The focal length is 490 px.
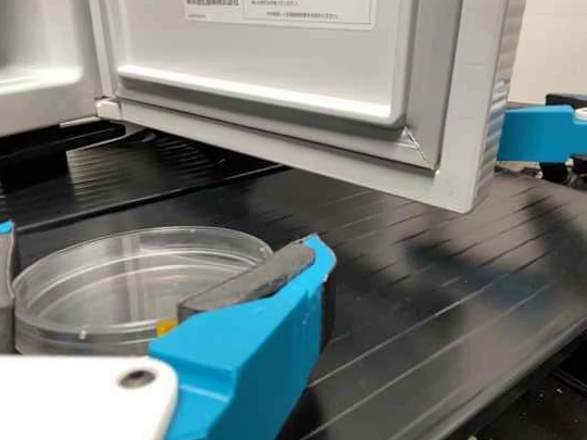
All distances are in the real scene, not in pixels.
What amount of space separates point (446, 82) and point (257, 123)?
0.418 feet

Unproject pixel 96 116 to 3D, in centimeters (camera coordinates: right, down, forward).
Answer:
(-17.7, -9.3, 44.0)

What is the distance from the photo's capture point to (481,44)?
0.650 feet

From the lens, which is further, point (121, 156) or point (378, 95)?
point (121, 156)

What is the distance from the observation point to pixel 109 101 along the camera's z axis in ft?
1.400

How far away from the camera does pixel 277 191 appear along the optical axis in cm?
36.4

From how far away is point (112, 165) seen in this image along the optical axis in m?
0.419

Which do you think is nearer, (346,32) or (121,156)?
(346,32)

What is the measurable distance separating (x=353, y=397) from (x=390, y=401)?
0.013m

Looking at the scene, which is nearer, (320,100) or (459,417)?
(459,417)

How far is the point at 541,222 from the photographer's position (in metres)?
0.320

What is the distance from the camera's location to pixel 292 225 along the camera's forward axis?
0.314 metres

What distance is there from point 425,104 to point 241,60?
127mm

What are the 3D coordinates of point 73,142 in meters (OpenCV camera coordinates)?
(-0.183, -0.064, 0.408)

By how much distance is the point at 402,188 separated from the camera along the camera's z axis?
24.6 centimetres

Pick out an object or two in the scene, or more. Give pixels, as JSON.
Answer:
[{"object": "petri dish", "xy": [133, 274]}]

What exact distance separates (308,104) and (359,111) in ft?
0.110

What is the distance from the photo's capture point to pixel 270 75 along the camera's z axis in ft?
0.938
